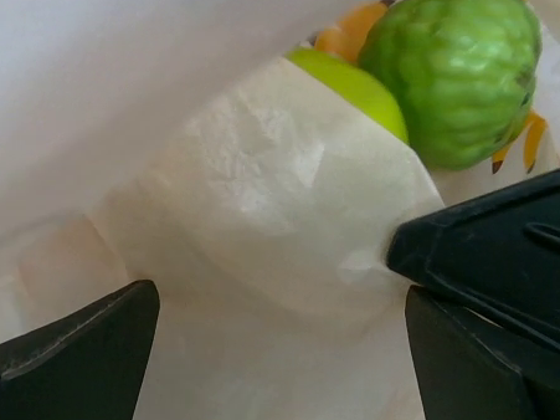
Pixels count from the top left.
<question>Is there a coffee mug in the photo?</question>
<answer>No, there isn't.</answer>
<question>Distance from camera: which is greater, the bumpy fruit located at (452,68) or the point at (143,336)?</question>
<answer>the bumpy fruit located at (452,68)</answer>
<question>Estimate the real-world distance between the bumpy fruit located at (452,68) and the point at (107,260). Measure in millimetres. No need to be exact.</question>
<answer>~141 mm</answer>
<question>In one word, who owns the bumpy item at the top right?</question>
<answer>Unknown</answer>
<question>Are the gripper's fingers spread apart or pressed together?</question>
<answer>The gripper's fingers are spread apart.</answer>
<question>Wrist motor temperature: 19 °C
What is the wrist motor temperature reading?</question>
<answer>The wrist motor temperature reads 19 °C.</answer>
